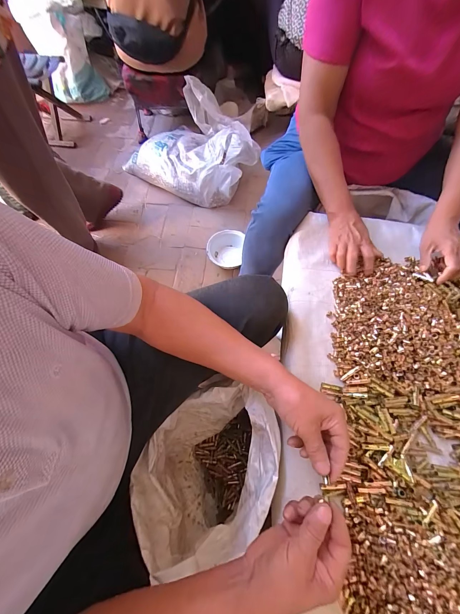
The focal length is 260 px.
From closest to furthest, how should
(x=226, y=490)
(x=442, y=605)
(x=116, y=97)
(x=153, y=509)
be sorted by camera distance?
1. (x=442, y=605)
2. (x=153, y=509)
3. (x=226, y=490)
4. (x=116, y=97)

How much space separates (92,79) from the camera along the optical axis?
52.88 inches

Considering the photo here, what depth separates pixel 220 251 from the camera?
109.8 cm

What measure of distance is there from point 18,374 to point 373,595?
0.52 m

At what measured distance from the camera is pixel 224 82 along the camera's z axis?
1361 mm

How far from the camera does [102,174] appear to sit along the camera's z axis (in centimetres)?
124.1

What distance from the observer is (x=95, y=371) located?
312 millimetres

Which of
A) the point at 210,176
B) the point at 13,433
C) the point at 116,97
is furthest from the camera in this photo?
the point at 116,97

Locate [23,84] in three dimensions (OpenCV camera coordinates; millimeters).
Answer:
(-425, -459, 536)

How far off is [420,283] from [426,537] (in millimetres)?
433

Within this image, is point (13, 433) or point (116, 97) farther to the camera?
point (116, 97)

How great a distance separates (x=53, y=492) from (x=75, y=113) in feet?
5.79

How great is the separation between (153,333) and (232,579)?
30.9cm

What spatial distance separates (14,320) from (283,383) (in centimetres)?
30.1

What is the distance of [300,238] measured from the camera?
1.933ft

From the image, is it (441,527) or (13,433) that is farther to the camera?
(441,527)

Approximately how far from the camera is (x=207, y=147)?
102.1cm

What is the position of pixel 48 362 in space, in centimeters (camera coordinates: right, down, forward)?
(-17.0, 5.2, 24.3)

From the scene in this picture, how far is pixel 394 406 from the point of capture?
44.0 cm

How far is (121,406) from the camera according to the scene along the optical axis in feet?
1.25

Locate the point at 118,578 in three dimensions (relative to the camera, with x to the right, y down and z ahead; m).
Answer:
(-0.158, 0.383, 0.366)

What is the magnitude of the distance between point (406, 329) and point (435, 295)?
14.0 centimetres

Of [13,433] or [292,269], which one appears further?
[292,269]
